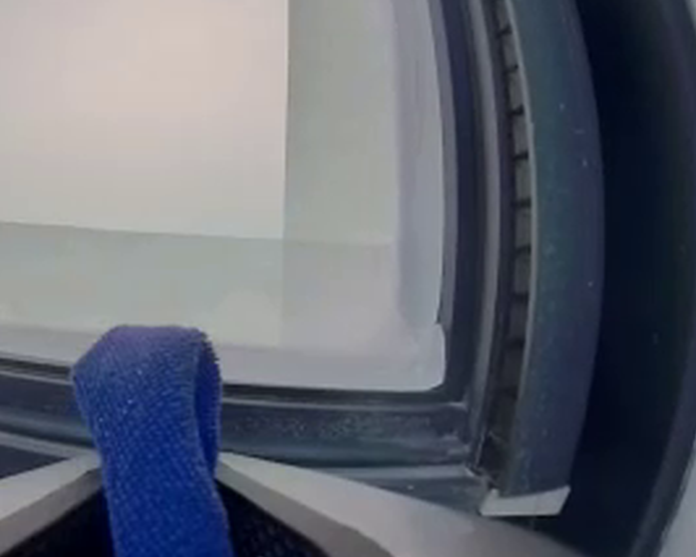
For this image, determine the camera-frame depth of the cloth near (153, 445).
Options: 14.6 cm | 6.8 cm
6.8 cm

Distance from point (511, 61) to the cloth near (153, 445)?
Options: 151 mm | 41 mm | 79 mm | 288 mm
151 mm

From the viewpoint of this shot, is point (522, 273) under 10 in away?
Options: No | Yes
Yes

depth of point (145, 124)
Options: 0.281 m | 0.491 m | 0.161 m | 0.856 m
0.161 m

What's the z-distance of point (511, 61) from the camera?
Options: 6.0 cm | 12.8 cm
12.8 cm

